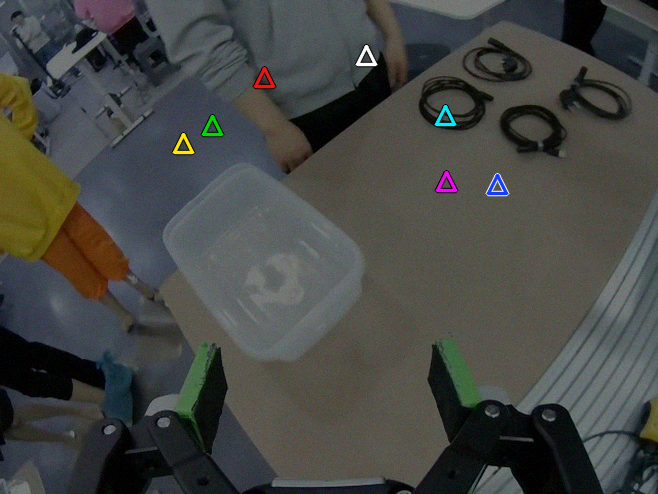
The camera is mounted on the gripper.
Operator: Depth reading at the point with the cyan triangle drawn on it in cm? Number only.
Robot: 73
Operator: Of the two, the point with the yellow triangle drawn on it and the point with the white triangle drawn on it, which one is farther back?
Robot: point with the yellow triangle drawn on it
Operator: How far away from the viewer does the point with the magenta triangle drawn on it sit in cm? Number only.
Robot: 65
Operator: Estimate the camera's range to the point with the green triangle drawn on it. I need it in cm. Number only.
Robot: 254
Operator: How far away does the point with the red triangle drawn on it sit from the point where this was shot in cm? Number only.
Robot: 72
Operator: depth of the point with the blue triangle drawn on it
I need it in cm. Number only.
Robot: 62
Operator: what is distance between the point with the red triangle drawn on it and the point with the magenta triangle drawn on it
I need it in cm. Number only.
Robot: 43
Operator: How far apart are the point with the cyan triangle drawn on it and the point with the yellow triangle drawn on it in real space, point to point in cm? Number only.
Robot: 230
